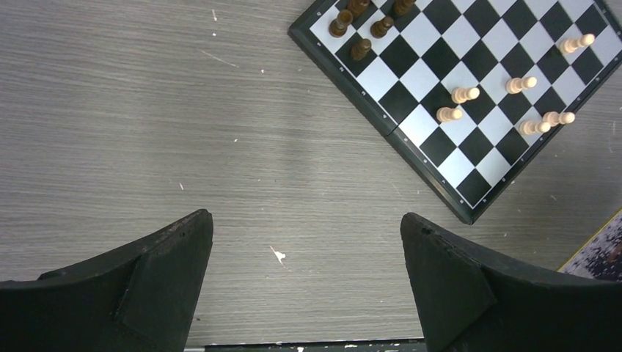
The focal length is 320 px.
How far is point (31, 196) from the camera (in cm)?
28.9
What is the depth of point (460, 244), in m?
0.10
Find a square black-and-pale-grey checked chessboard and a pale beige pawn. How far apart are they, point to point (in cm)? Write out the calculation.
Square black-and-pale-grey checked chessboard: at (463, 43), depth ~ 32.3 cm
Pale beige pawn: at (463, 94), depth ~ 31.4 cm
Offset in the image plane ~ 5.6 cm
Depth offset = 32.3 - 31.4 = 0.9 cm
Total distance = sqrt(offset in the image plane**2 + depth offset**2) = sqrt(5.6**2 + 0.9**2) = 5.7 cm
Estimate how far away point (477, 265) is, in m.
0.08
